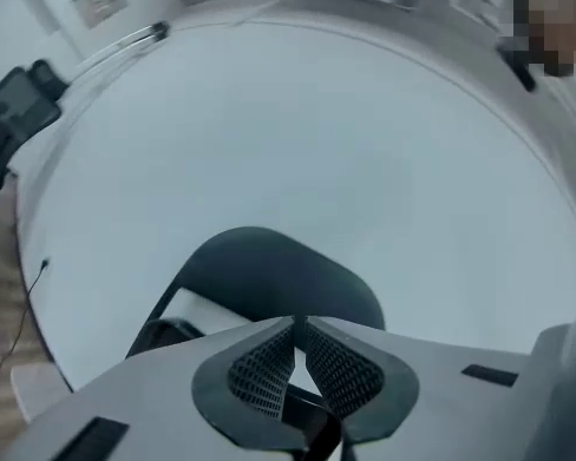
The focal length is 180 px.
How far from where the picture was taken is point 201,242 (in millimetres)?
410

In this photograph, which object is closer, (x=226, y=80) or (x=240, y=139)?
(x=240, y=139)

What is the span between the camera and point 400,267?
0.372 m

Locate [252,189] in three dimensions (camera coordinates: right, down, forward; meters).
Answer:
(-0.091, -0.104, 0.438)

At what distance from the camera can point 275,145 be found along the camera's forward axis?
47.1cm

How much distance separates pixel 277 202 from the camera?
42.6cm

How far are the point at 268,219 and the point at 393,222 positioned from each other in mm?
308

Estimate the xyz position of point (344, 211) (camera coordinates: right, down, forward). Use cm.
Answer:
(13.4, -4.6, 41.2)

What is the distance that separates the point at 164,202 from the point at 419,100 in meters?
0.988

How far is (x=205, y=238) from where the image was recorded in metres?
0.411

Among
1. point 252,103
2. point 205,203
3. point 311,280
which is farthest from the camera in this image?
point 252,103

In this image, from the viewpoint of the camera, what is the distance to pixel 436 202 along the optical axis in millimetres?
409

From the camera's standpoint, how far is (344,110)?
503 millimetres

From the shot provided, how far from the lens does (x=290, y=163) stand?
0.453 meters

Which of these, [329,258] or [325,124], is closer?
[329,258]

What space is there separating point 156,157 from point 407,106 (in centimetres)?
91.1

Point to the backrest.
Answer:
(276, 275)

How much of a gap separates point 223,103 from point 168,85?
0.425m
